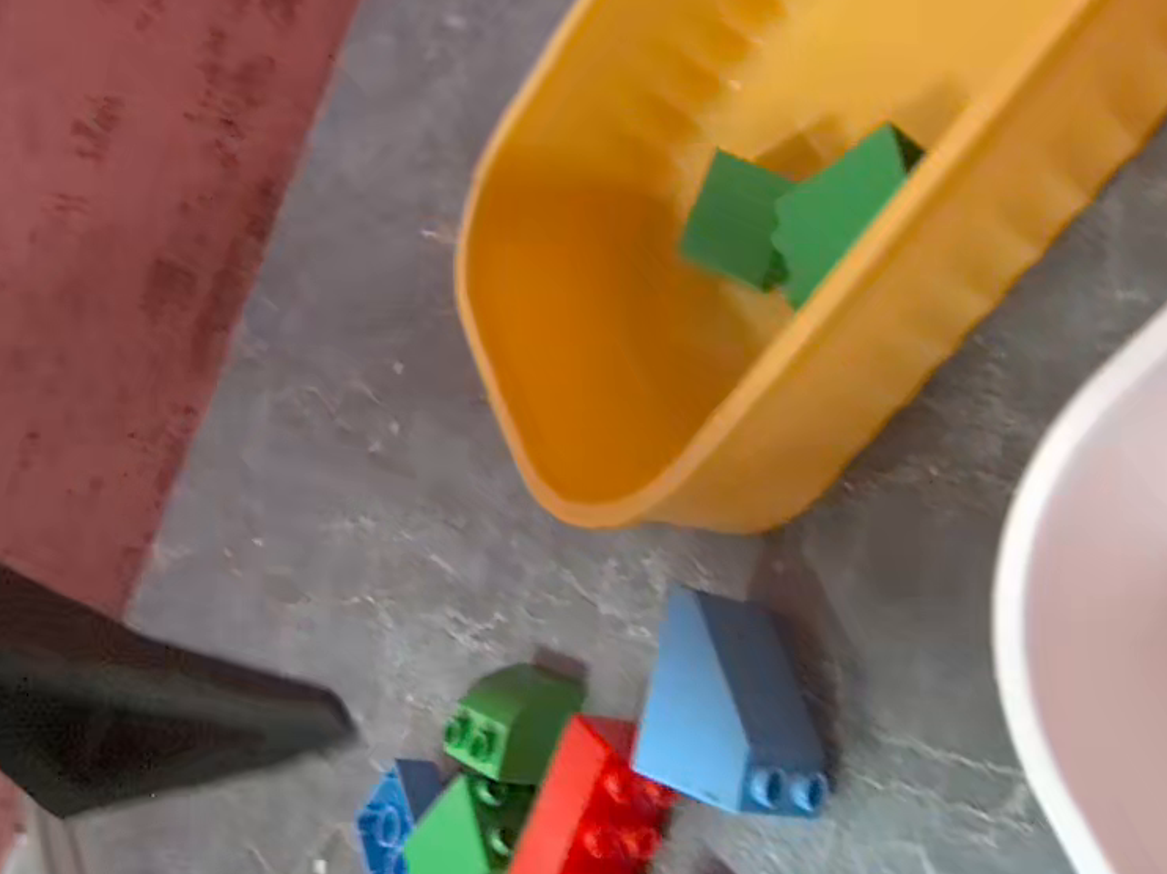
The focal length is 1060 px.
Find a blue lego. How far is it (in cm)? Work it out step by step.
Location: (728, 736)
Opposite edges: (722, 809), (764, 610)
Size in pixels = √((764 - 722)² + (809 - 610)²) = 203 px
Real size ≈ 5.5 cm
Distance = focal length · real size / size in pixels = 1060 · 5.5 / 203 = 28.7 cm
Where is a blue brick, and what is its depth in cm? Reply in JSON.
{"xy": [403, 796], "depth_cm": 38.0}
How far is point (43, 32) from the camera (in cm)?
65.0
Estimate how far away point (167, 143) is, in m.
0.706
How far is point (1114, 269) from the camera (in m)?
0.254
